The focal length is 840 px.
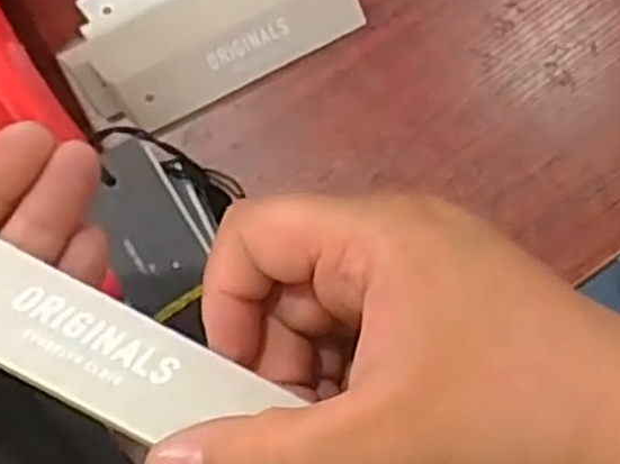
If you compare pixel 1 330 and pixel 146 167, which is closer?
pixel 1 330

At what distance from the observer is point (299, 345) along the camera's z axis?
0.773ft

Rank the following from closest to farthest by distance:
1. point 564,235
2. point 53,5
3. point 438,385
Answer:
1. point 438,385
2. point 564,235
3. point 53,5

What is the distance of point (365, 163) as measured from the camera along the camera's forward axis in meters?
0.425

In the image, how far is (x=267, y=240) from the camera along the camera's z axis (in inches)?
8.48

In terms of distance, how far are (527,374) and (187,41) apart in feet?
0.965

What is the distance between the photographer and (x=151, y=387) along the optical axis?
21.5 centimetres

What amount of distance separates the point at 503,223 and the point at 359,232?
21.1 cm

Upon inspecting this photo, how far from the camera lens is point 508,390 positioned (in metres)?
0.188

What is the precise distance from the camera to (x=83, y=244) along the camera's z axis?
0.247m

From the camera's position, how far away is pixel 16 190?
9.35 inches

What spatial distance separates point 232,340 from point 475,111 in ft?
0.775

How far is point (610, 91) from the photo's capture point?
1.332ft

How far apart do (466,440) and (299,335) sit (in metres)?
0.066

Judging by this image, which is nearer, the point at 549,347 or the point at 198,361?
the point at 549,347

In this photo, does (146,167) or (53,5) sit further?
(53,5)

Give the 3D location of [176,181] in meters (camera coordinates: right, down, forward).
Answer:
(-0.048, -0.018, 0.325)

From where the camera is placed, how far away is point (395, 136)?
16.74 inches

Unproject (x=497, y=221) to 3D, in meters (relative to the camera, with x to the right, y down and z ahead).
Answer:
(0.091, -0.005, 0.401)

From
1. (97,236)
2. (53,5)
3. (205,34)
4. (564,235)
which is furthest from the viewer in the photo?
(53,5)

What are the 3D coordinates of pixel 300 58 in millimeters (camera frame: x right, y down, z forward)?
(-3, -90, 450)

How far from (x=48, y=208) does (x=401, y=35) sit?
0.831 ft
